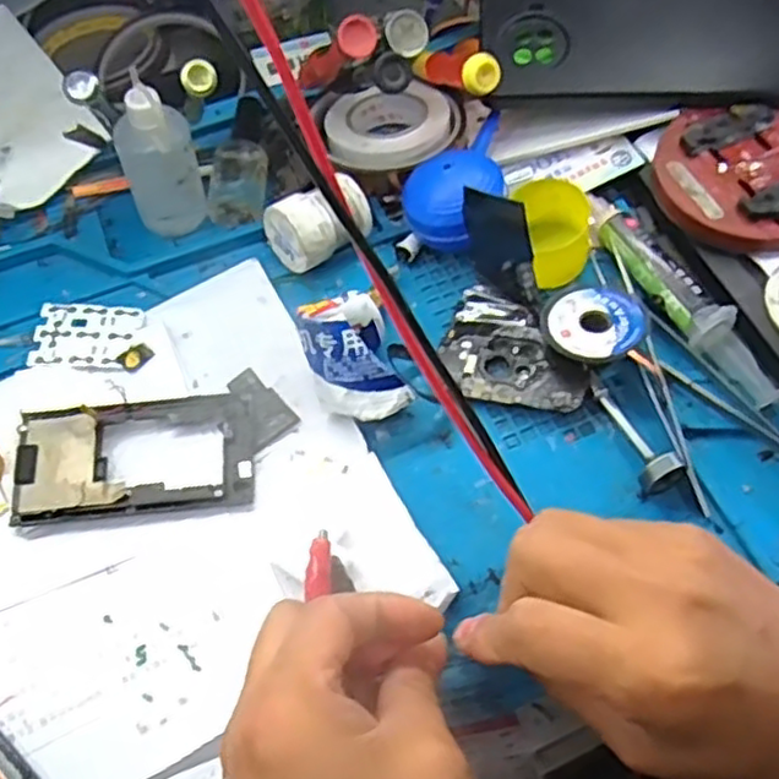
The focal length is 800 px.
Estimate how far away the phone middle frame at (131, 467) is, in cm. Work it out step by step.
Edges: (12, 472), (255, 449)
Actual size ≈ 10.6 cm
Size in the image = √((255 - 12)² + (472 - 449)²) = 244 px
Depth = focal length · actual size / size in the image = 800 · 10.6 / 244 = 34.8 cm
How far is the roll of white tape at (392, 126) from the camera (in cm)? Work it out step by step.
Edges: (325, 136), (460, 118)
Actual size ≈ 7.4 cm
Size in the image = √((460 - 325)² + (136 - 118)²) = 136 px
Depth = focal length · actual size / size in the image = 800 · 7.4 / 136 = 43.5 cm
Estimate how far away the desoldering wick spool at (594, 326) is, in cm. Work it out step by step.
Edges: (541, 326), (648, 326)
Actual size ≈ 4.7 cm
Size in the image = 648 - 541 = 107 px
Depth = focal length · actual size / size in the image = 800 · 4.7 / 107 = 35.1 cm
